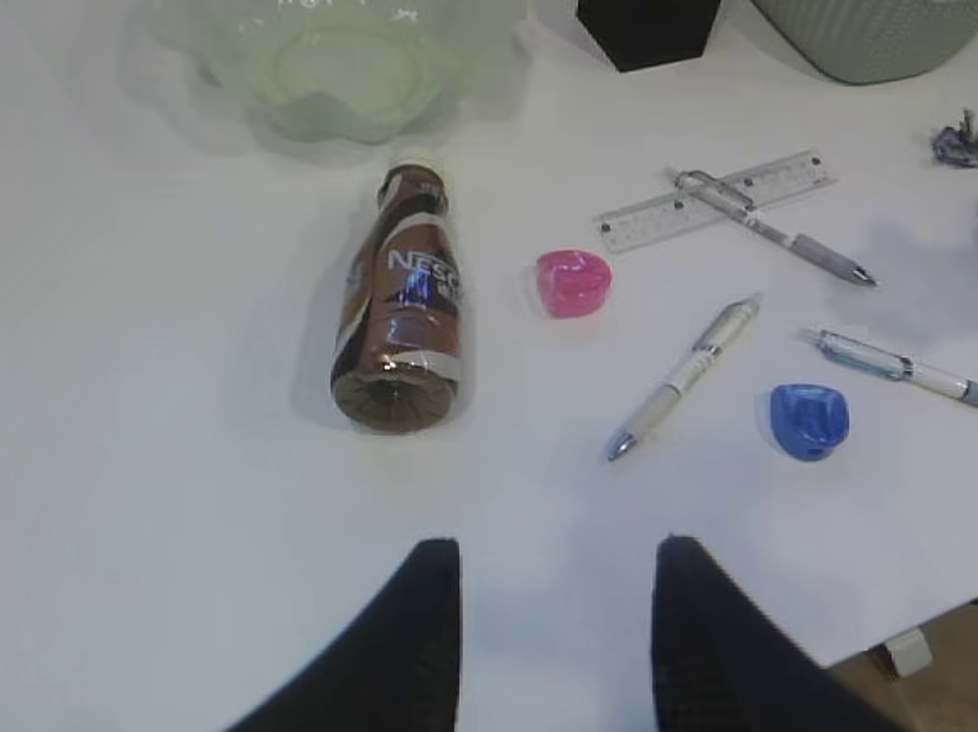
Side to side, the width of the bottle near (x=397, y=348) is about fifty-two millimetres.
